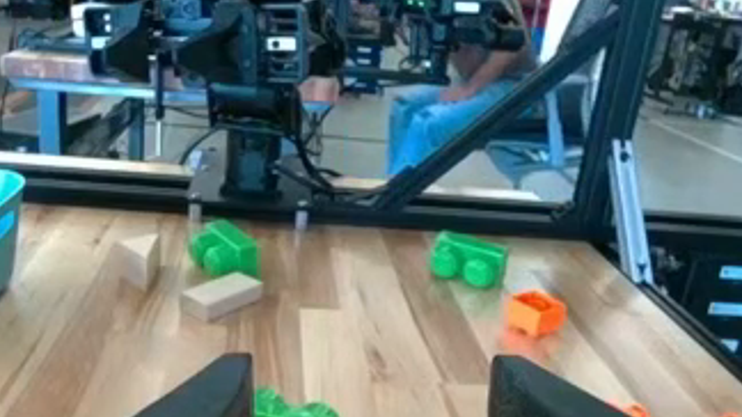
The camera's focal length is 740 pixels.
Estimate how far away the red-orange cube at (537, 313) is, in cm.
54.5
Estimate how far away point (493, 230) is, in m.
0.776
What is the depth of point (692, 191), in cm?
288.7
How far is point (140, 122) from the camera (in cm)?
243.8
